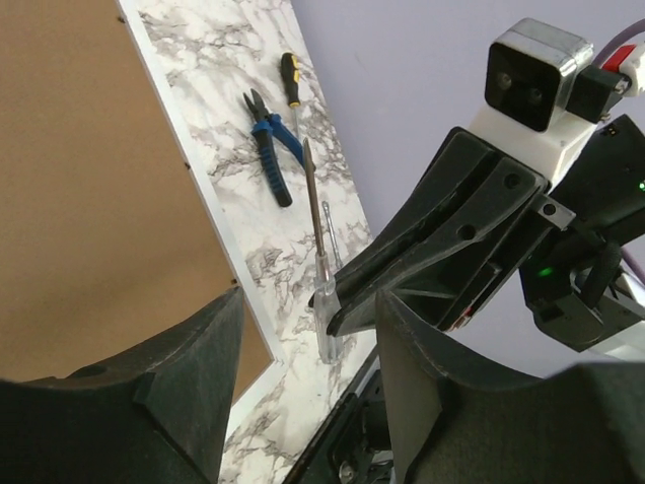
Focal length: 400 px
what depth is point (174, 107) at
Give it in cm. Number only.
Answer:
36.6
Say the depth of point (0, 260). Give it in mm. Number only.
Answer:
224
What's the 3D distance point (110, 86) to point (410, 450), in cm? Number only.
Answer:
34.1
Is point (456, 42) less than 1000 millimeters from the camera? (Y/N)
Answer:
Y.
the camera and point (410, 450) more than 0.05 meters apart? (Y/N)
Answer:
Y.
